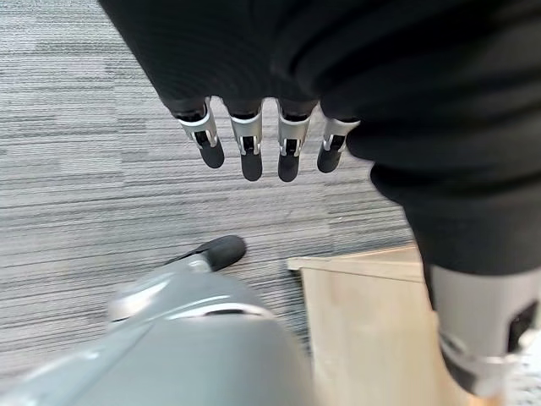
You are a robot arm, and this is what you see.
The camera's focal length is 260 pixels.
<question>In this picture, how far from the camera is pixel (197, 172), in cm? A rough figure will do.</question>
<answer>58 cm</answer>
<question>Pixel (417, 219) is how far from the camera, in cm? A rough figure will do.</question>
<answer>7 cm</answer>
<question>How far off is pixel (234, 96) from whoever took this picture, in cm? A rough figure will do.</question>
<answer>8 cm</answer>
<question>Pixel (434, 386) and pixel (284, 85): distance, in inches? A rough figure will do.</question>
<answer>13 in</answer>
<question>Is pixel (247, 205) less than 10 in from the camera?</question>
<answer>Nope</answer>
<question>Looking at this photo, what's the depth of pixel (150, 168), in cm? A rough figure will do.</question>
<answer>55 cm</answer>
